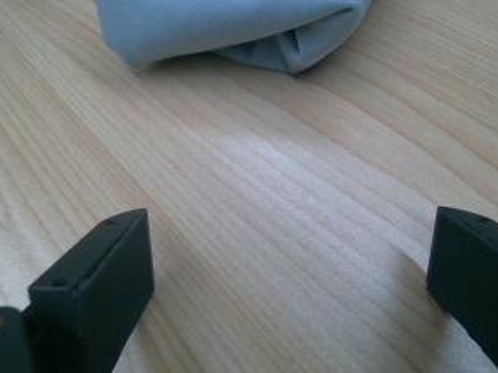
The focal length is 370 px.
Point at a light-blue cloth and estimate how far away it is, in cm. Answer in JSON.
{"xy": [283, 21], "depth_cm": 11.3}
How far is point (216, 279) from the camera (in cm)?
10.1
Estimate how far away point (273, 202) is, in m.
0.11
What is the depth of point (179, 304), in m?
0.10
